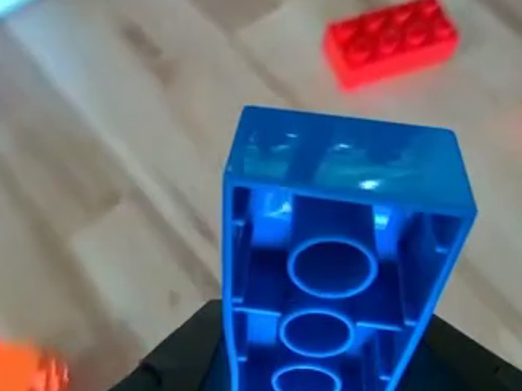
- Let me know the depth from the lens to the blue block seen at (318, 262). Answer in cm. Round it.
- 8 cm
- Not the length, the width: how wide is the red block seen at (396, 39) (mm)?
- 33 mm
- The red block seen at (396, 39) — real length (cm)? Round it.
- 7 cm
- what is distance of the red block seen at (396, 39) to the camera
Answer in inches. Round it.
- 10 in
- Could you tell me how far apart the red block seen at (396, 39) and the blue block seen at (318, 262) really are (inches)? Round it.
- 9 in
